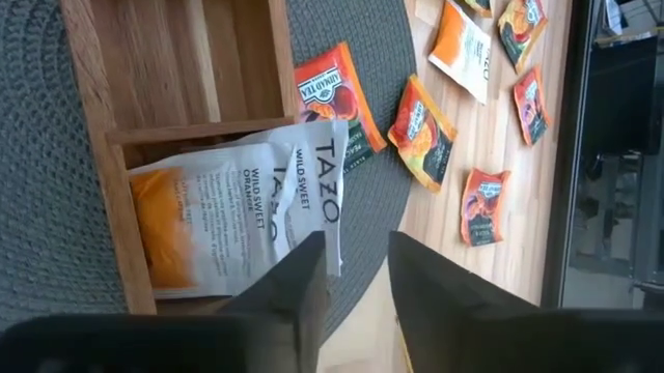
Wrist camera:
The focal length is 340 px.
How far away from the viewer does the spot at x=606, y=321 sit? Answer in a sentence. I'd say 3.5cm.
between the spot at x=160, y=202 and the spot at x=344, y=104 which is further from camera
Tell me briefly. The spot at x=344, y=104.
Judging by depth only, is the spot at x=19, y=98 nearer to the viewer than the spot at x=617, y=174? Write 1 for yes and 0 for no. 1
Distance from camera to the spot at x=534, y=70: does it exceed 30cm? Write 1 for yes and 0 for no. 1
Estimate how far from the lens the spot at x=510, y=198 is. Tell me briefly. Looks like 36.9cm.
